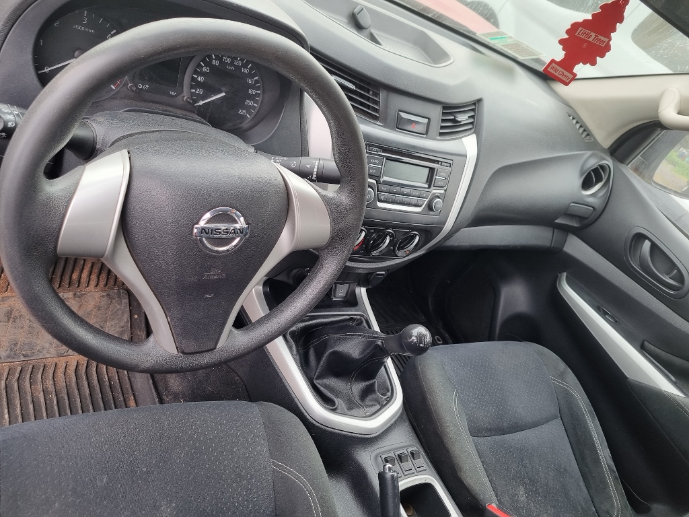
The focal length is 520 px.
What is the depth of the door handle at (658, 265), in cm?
113.6
